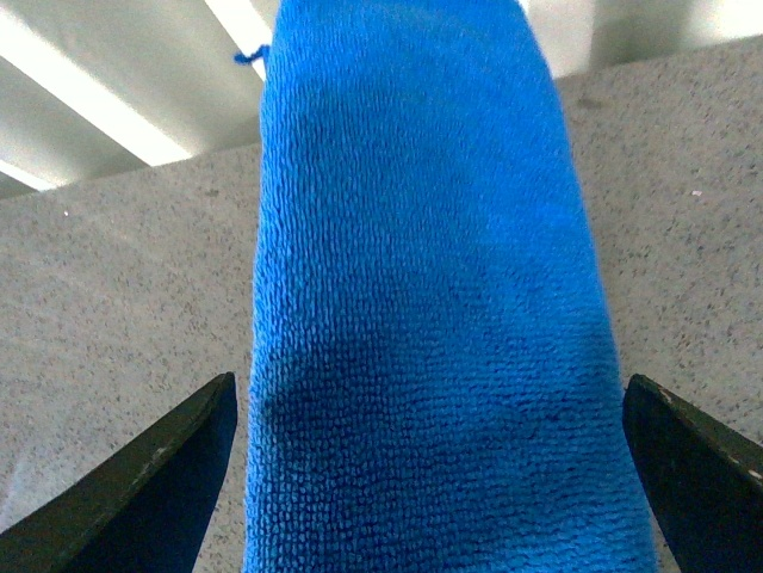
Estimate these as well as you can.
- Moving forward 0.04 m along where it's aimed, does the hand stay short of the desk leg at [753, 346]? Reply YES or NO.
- I don't see a desk leg.
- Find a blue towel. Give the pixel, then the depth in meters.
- [417, 275], 0.120 m
